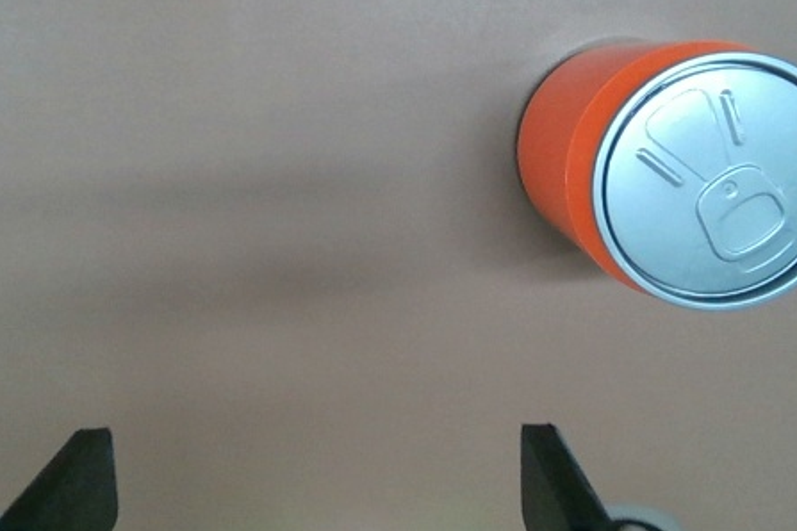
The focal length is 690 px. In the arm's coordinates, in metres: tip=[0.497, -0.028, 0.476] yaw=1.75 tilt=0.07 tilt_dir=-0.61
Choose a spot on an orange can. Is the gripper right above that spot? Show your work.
Orange can: at (694, 164)
Going straight down, the gripper lands at: (375, 161)
Gap right in the image ≈ 0.205 m
Gap up in the image ≈ 0.025 m
Image right, in the arm's axes = (cos(yaw), sin(yaw)) = (cos(1.75), sin(1.75)) = (-0.178, 0.984)
Image up, in the arm's axes = (-sin(yaw), cos(yaw)) = (-0.984, -0.178)
Move = gap right × image right + gap up × image up = 0.205 × (-0.178, 0.984) + 0.025 × (-0.984, -0.178) = (-0.061, 0.197) m
Goal = tip + move = (0.497, -0.028) + (-0.061, 0.197) = (0.436, 0.169) m
Length of the move = √((-0.061)² + 0.197²) = 0.206 m
Lined up (within 0.02 m)? 0.206 ≥ 0.02, so no
